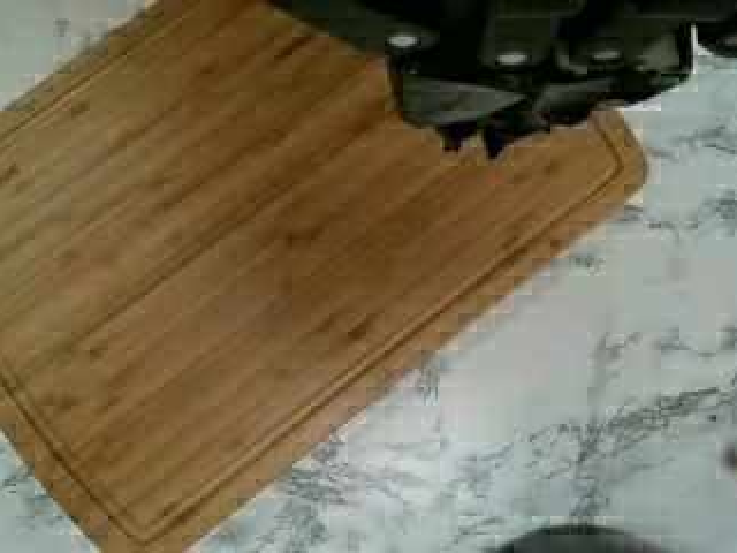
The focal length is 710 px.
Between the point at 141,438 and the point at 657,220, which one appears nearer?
the point at 141,438

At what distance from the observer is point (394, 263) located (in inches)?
17.16

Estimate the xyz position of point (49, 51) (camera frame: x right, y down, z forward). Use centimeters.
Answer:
(-21.6, -15.2, 47.6)

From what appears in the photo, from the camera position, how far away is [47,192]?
17.67 inches

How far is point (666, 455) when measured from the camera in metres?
0.430

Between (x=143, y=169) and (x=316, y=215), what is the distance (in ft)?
0.378

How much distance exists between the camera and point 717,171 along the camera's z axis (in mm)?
463

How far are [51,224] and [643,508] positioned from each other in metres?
0.399

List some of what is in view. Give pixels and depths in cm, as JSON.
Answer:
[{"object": "cutting board", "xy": [242, 252], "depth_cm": 43.8}]

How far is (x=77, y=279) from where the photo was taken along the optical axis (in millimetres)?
436

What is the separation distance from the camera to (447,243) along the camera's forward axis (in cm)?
43.8

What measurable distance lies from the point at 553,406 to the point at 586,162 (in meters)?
0.152

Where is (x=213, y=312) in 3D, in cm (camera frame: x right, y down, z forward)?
(-9.5, 2.2, 43.1)

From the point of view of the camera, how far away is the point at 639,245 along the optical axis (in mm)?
453

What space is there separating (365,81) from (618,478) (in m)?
0.289

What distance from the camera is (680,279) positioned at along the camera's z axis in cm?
44.9

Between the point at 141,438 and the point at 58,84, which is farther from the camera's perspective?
the point at 58,84
